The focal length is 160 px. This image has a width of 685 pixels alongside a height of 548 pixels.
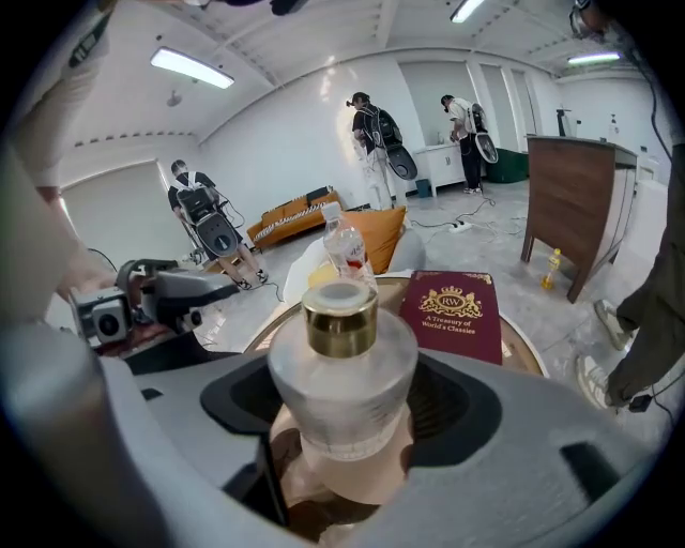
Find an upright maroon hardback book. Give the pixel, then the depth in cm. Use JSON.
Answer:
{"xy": [453, 311], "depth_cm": 22.2}

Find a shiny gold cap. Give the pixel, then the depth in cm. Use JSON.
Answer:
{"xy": [341, 318], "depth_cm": 5.9}

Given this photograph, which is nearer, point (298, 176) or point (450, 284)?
point (450, 284)

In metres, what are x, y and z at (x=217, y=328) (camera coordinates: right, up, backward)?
(-1.321, -0.609, -1.373)

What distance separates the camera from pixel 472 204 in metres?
1.68

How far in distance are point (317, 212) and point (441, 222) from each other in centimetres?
184.5

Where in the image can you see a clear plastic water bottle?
(345, 248)

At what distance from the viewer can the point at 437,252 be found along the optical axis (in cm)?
118.6

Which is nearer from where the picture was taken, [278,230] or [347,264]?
[347,264]

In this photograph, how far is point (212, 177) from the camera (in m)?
2.68

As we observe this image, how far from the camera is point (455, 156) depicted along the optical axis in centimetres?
200.3

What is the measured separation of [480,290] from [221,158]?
14.257 feet

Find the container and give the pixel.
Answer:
[343,369]

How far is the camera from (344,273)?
29.9 cm

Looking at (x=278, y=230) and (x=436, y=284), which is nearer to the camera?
(x=436, y=284)

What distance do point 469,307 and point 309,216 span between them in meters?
2.67

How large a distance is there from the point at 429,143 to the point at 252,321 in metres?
3.82

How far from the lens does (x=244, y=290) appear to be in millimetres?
1896

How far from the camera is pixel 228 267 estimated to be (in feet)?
5.62

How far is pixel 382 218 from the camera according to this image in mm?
866

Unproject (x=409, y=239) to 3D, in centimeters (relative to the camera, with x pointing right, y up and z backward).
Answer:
(32.0, 15.1, -76.3)
